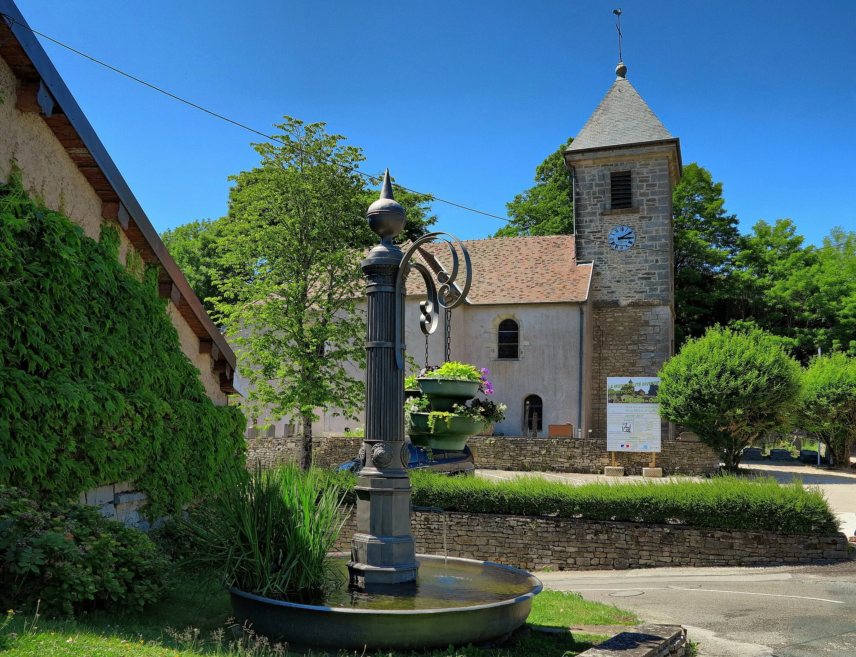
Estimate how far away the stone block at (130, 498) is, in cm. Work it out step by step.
Edges: (113, 501), (146, 496)
Physical span ≈ 40.0 cm
Span in pixels = √((146 − 113)² + (501 − 496)²) = 33 px
Focal length ≈ 700 px
Distance from the camera = focal length × physical span ÷ span in pixels = 700 × 40.0 ÷ 33 = 848.5 cm
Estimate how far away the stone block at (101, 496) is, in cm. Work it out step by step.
Edges: (85, 499), (114, 493)
Physical span ≈ 32.3 cm
Span in pixels = √((114 − 85)² + (499 − 493)²) = 30 px
Distance from the camera = focal length × physical span ÷ span in pixels = 700 × 32.3 ÷ 30 = 753.7 cm
